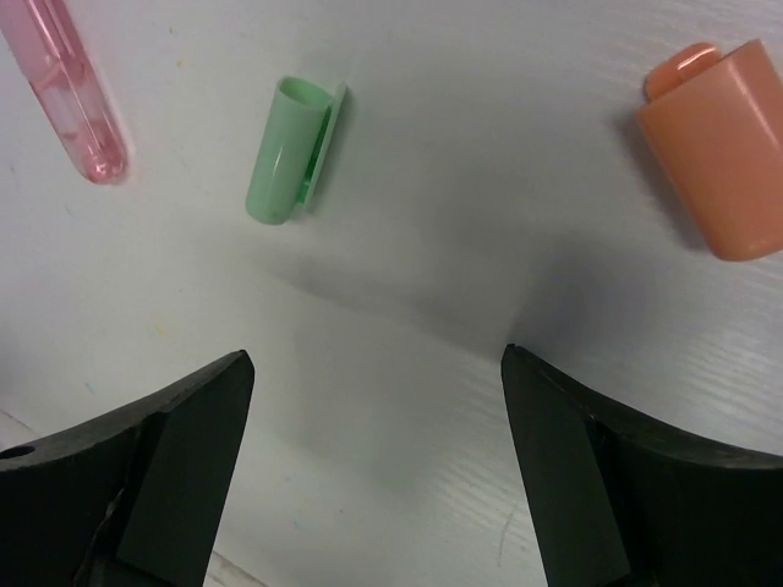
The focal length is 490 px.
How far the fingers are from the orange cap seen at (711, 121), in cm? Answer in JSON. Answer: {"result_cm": 10.3}
